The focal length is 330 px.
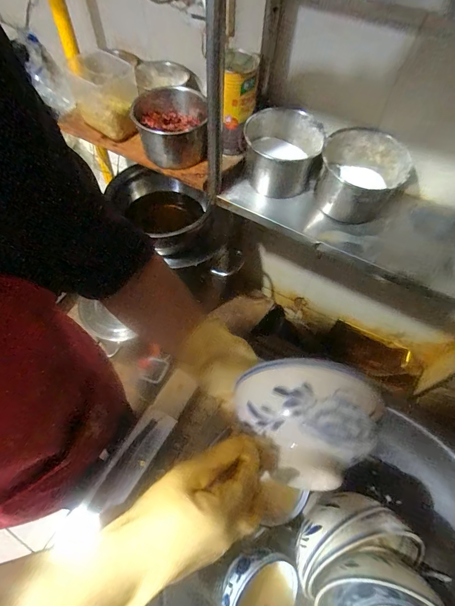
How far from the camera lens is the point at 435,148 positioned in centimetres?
70.1

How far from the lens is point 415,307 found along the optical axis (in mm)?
1034

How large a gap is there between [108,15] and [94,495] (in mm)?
1077

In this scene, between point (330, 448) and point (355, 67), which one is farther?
point (355, 67)

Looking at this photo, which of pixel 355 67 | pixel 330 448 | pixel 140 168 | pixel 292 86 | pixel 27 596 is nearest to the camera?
pixel 27 596

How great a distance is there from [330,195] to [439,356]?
0.734 meters

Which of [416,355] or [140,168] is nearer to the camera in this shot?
[140,168]

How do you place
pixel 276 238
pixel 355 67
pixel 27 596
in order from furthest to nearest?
pixel 276 238
pixel 355 67
pixel 27 596

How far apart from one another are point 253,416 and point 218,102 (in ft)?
1.836

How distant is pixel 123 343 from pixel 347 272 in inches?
33.45

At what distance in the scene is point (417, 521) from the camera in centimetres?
54.4

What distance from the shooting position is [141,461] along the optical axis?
667 millimetres

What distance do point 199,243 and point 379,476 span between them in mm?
709

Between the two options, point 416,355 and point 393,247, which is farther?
point 416,355

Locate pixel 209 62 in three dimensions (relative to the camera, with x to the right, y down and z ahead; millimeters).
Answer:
(-30, -407, 560)

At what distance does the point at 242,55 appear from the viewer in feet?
2.268

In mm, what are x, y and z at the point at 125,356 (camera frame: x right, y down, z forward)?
(-384, 202, 1247)

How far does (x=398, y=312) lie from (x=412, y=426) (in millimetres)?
626

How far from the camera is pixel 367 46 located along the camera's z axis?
63.9cm

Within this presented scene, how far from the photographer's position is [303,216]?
743 millimetres

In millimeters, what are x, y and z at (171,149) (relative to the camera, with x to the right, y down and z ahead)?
(-126, -343, 741)

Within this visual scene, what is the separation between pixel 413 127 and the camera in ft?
2.301

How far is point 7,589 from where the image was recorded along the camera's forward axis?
255mm
